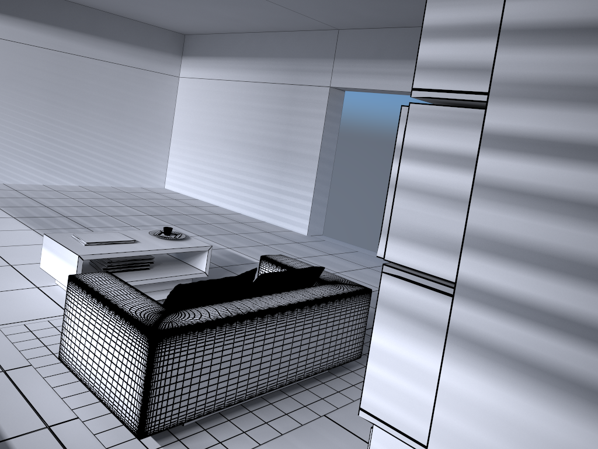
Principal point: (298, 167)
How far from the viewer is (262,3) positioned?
6609mm

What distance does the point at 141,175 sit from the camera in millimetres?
9872

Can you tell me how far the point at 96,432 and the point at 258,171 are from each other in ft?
20.4

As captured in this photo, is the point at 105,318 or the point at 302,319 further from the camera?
the point at 302,319

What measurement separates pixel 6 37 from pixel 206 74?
10.6ft

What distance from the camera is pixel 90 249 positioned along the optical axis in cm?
389

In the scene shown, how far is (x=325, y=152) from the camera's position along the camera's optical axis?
7667 mm

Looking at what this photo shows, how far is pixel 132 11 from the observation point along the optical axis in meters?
8.54

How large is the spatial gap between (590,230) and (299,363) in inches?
94.1

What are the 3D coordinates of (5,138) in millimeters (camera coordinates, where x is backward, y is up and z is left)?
(-8067, 444, 4599)

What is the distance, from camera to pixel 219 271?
517cm

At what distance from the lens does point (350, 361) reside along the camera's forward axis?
131 inches

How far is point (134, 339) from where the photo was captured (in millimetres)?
2301

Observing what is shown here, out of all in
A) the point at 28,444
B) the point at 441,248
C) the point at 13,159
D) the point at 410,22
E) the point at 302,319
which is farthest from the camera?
the point at 13,159

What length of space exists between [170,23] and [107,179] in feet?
9.96

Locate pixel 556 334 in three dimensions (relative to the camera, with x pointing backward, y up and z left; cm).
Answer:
(-87, -28, -44)

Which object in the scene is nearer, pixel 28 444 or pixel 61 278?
pixel 28 444

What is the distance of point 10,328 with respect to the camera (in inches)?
128

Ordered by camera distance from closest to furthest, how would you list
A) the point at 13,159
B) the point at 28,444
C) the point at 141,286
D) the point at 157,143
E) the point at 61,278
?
the point at 28,444, the point at 61,278, the point at 141,286, the point at 13,159, the point at 157,143

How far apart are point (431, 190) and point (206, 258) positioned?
3580 millimetres

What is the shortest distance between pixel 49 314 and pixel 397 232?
122 inches

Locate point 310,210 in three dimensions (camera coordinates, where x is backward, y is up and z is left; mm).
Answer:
(-7631, -637, -178)

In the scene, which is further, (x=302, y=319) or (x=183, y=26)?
(x=183, y=26)
